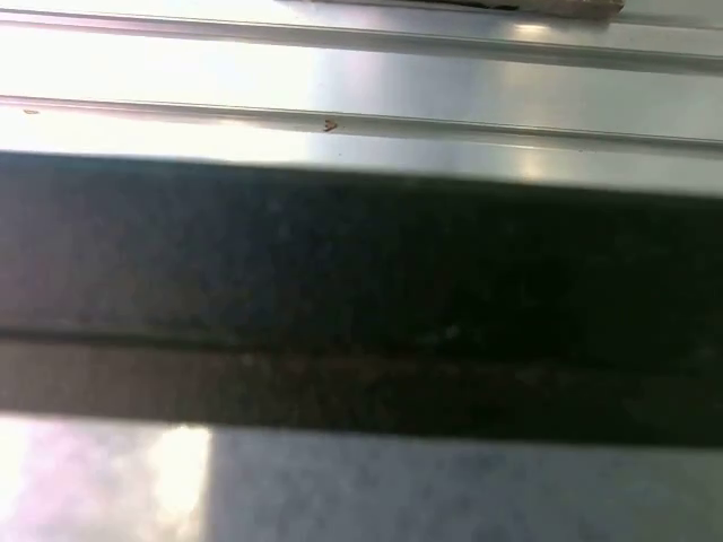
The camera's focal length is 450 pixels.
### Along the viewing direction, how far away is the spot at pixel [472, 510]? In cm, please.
17.0 cm

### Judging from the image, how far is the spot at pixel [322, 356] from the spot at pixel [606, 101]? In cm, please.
17.4 cm

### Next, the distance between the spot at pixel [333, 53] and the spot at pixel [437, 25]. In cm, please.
5.0 cm

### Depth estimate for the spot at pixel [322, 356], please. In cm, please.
19.2 cm

